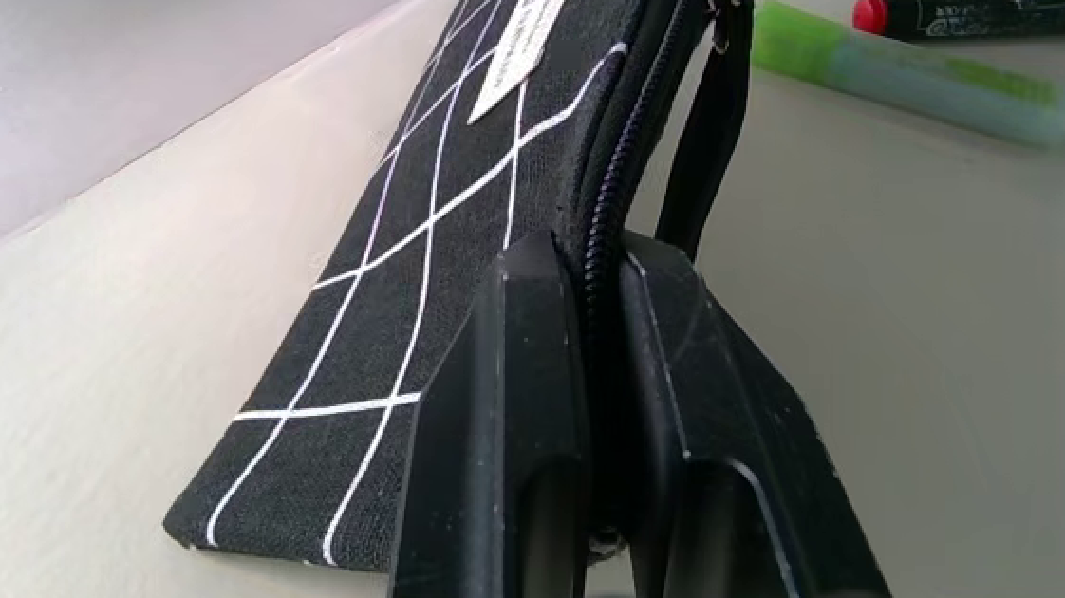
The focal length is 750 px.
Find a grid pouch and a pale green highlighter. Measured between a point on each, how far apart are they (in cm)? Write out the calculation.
Grid pouch: pixel (534, 116), depth ≈ 13.4 cm
Pale green highlighter: pixel (813, 50), depth ≈ 26.8 cm
Offset in the image plane ≈ 11.2 cm
Depth offset = 26.8 - 13.4 = 13.4 cm
Straight-line distance = sqrt(offset in the image plane^2 + depth offset^2) = sqrt(11.2^2 + 13.4^2) = 17.5 cm
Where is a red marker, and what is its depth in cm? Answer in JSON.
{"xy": [948, 14], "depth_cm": 29.3}
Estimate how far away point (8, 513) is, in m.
0.160
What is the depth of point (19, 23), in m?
0.292
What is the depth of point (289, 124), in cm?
25.5
